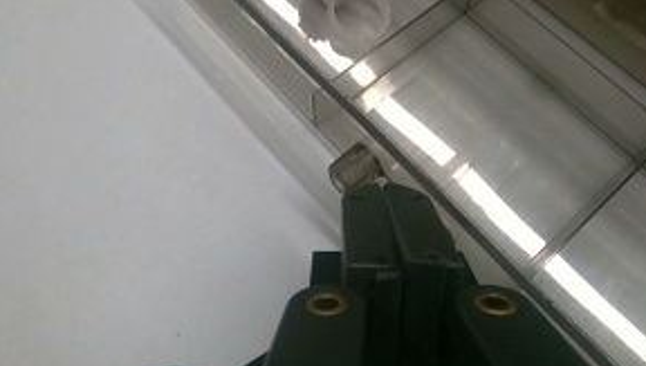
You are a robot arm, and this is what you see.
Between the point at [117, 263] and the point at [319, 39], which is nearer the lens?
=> The point at [117, 263]
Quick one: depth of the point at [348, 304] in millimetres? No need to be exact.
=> 65 millimeters
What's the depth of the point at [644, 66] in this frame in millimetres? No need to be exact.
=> 159 millimeters
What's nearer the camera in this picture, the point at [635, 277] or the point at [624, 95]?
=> The point at [635, 277]
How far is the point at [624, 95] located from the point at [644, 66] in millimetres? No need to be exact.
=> 14 millimeters
